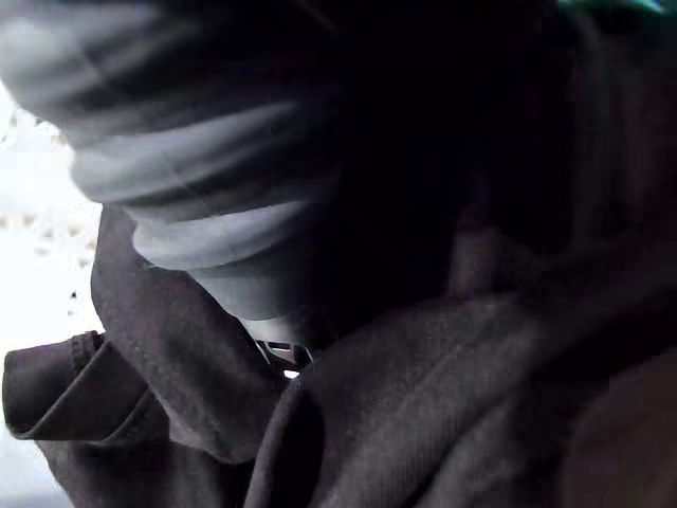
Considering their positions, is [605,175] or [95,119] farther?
[605,175]

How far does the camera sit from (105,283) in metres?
0.098

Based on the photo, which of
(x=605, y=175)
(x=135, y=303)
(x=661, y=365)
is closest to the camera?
(x=661, y=365)

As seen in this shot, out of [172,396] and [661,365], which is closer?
[661,365]

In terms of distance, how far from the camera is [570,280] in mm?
54

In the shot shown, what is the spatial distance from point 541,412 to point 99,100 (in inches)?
4.16

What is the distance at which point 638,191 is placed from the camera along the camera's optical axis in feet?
0.233

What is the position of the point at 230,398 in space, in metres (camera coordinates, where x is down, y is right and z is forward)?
(0.038, -0.029, 0.091)

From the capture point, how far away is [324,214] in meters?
0.063

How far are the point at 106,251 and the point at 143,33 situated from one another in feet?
0.205

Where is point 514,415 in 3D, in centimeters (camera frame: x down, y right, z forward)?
(2.3, 2.8, 4.9)

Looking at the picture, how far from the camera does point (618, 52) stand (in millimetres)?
77

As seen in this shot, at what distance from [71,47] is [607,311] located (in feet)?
0.368

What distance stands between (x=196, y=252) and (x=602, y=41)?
108 mm

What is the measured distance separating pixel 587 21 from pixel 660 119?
0.099 ft

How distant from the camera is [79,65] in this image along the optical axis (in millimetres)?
67

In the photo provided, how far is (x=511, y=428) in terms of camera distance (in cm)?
4.9

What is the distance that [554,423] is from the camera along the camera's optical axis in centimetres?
4.8

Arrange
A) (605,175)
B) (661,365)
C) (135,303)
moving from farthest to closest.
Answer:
(135,303)
(605,175)
(661,365)

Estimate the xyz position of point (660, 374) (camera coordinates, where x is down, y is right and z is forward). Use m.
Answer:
(0.017, 0.050, 0.047)

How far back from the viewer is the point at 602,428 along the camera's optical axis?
0.153 feet

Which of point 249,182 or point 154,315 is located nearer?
point 249,182
